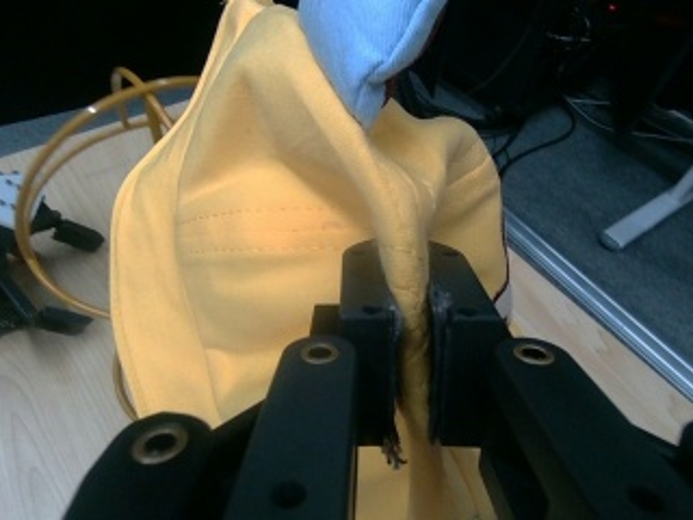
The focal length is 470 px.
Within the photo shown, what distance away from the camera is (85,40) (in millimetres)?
1184

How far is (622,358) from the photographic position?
444mm

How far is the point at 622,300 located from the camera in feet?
4.039

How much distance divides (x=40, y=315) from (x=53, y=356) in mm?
43

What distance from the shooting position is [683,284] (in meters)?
1.280

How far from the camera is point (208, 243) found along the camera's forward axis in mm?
145

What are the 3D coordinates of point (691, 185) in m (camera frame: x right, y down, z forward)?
(1.052, -0.228, 1.409)

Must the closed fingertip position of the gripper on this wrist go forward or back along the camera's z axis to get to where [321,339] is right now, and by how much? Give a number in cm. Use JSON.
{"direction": "back", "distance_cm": 3.7}

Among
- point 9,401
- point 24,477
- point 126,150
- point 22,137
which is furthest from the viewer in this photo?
point 22,137

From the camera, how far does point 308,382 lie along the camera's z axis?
0.065m

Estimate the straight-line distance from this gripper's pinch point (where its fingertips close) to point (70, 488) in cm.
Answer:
34.7

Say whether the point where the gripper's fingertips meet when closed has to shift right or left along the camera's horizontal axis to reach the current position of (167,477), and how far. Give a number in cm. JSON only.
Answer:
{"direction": "left", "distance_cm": 3.0}

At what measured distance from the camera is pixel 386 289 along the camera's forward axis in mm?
88

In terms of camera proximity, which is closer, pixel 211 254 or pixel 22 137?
pixel 211 254

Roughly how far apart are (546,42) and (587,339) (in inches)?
51.08

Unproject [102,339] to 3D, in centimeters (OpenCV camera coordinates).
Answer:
(-21.3, 6.9, 41.4)

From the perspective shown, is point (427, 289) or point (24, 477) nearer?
point (427, 289)

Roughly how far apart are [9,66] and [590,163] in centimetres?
170.9

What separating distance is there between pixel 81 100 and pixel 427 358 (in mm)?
1488

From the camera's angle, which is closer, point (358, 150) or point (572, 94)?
point (358, 150)

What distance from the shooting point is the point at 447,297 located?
3.30 inches

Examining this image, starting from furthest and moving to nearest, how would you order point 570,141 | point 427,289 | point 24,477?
point 570,141
point 24,477
point 427,289

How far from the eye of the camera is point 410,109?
1.517 metres

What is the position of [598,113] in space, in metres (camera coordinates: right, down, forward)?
(0.961, -0.557, 1.771)

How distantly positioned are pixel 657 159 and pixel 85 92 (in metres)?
1.839

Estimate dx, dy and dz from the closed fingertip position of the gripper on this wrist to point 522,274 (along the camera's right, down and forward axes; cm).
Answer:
(17.8, 0.9, 38.7)

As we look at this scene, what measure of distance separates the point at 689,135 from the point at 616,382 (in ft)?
5.685
